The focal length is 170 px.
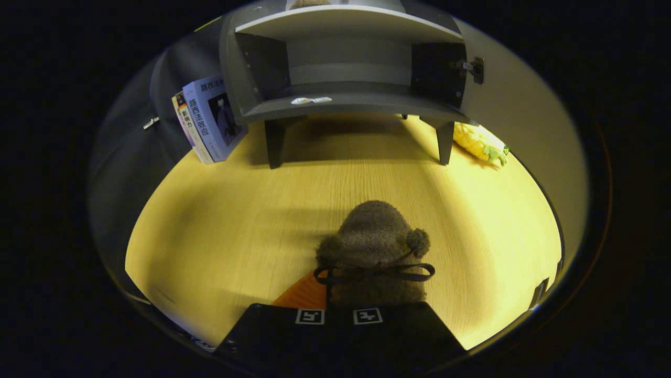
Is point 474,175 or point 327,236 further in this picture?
point 474,175

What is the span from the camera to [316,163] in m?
0.298

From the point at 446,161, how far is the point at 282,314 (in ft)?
1.144

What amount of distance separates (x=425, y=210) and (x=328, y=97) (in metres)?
0.235

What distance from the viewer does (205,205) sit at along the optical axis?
0.247 metres

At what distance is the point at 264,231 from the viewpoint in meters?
0.213

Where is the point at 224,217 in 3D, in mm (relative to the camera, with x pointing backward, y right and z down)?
(-230, -184, 39)

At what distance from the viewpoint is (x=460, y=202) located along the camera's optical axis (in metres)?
0.227

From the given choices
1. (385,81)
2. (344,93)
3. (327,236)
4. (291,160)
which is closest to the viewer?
(327,236)

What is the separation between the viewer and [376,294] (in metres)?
0.084

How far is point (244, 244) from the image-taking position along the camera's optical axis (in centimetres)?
19.9

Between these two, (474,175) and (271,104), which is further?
(474,175)

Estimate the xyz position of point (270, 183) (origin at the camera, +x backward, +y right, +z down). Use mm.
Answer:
(-272, -116, -24)

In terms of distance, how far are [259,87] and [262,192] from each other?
0.220 meters

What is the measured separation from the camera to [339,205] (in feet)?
0.774

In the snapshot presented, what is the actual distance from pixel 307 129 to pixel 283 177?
18.8cm

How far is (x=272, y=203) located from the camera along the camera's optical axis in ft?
0.797

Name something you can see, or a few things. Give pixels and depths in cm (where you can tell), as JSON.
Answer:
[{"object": "small white scrap", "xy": [307, 100], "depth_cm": 21.1}, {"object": "dark cord bow", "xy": [375, 273]}, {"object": "grey shoe cabinet", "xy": [346, 100], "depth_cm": 20.4}, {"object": "grey door panel", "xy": [516, 131]}, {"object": "pale wood-grain table", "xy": [220, 226], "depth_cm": 21.9}, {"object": "brown fuzzy fleece shoe", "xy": [373, 247]}]
